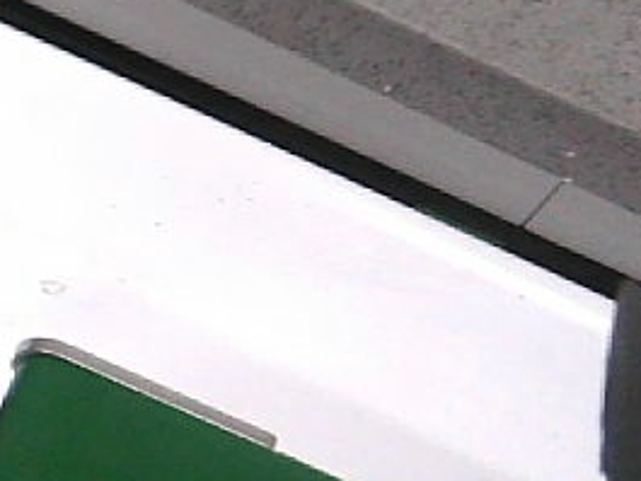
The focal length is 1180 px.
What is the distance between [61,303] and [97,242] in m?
0.033

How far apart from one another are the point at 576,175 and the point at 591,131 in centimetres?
2.6

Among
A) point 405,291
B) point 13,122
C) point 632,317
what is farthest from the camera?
point 405,291

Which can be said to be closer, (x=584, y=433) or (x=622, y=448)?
(x=622, y=448)

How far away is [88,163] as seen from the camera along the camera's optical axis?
1.587ft

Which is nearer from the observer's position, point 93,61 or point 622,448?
point 622,448

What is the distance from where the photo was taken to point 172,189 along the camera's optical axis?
0.493 metres

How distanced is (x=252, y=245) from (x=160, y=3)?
0.108m

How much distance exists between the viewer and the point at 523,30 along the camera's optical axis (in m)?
0.489

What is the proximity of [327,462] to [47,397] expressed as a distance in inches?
5.50

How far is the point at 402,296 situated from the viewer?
51.0 centimetres

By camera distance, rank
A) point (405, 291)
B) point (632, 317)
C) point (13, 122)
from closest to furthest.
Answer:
point (632, 317)
point (13, 122)
point (405, 291)

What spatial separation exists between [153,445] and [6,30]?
0.236 metres

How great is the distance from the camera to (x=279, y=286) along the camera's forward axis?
1.599ft

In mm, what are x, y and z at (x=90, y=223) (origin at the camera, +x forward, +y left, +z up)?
(466, 91, 6)

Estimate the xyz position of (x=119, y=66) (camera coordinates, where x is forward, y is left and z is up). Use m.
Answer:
(0.519, 0.089, 0.077)

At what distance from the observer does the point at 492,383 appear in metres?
0.502

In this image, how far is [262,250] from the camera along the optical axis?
0.494 meters

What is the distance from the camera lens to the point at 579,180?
0.505 metres

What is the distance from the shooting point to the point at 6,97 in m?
0.485

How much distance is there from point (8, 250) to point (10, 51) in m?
0.103

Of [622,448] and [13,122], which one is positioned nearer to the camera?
[622,448]

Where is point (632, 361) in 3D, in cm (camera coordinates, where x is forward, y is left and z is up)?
(10.8, -2.7, -1.0)
